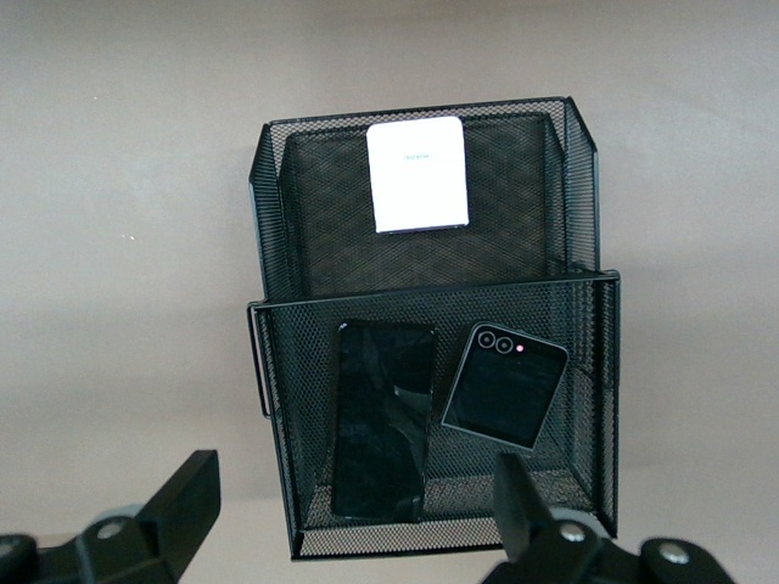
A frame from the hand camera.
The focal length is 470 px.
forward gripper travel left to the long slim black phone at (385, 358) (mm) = 180
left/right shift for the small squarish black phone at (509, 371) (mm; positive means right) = 95
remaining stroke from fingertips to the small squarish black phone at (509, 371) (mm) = 169
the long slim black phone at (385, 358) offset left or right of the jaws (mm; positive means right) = 7
